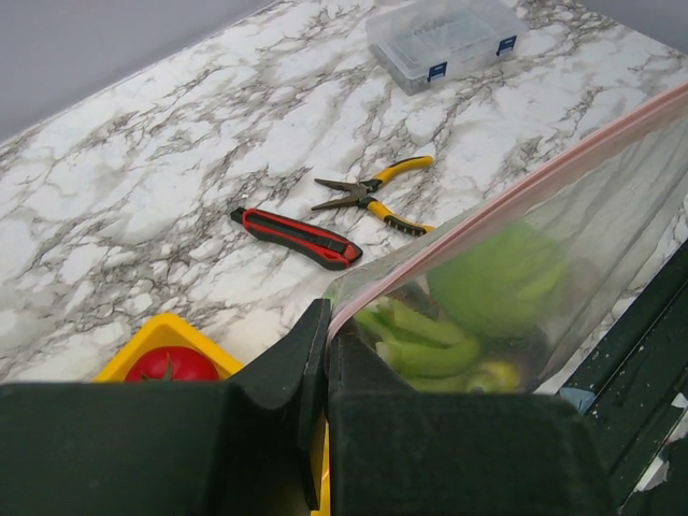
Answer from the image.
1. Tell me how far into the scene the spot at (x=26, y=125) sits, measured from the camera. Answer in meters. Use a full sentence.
The spot at (x=26, y=125) sits 0.592m from the camera.
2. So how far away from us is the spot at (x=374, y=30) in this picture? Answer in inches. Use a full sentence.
In camera coordinates, the spot at (x=374, y=30) has a depth of 24.4in.
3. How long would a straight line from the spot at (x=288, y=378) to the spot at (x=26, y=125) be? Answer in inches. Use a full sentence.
In the real scene, the spot at (x=288, y=378) and the spot at (x=26, y=125) are separated by 28.0in, point to point.
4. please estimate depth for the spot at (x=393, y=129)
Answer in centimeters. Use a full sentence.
The spot at (x=393, y=129) has a depth from the camera of 56.7cm.
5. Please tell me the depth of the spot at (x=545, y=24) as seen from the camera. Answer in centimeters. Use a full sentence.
From the lens, the spot at (x=545, y=24) is about 67.0cm away.
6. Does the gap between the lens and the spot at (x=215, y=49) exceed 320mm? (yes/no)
yes
